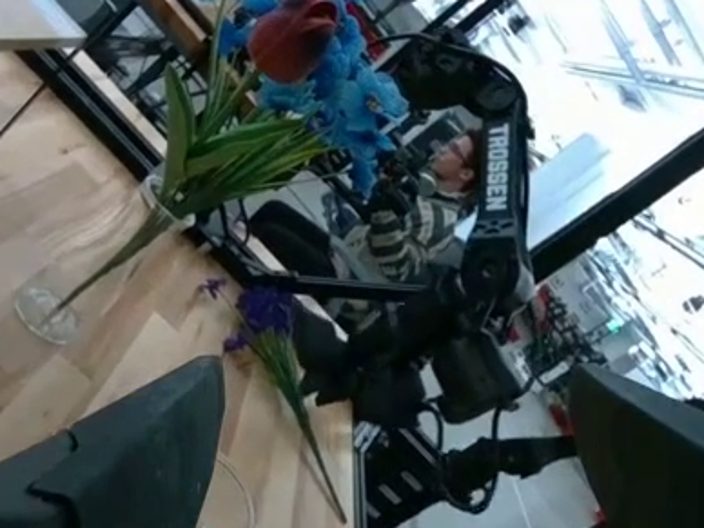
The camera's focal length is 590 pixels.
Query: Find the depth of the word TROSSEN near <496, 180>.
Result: 588 mm.
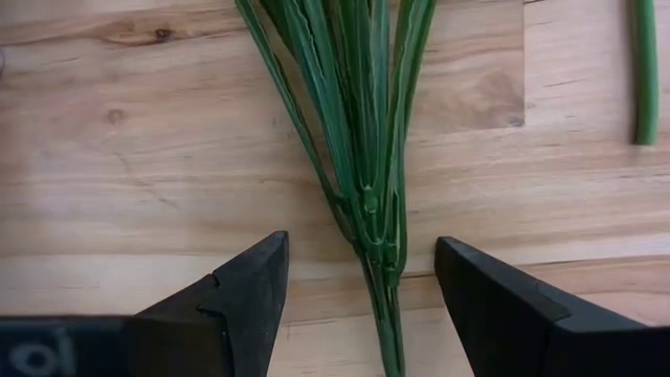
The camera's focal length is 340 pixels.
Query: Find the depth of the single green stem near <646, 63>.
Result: 102 mm.
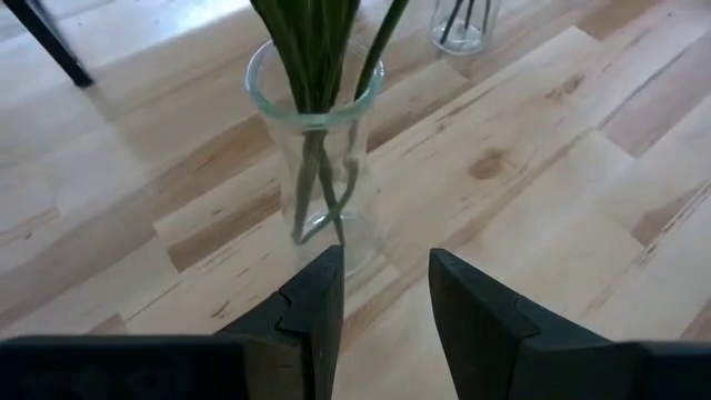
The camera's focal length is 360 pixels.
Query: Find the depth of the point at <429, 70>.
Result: 327 mm.
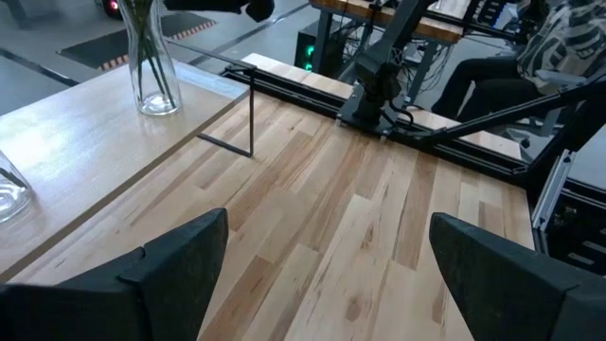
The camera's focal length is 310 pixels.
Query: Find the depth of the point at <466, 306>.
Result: 87 mm.
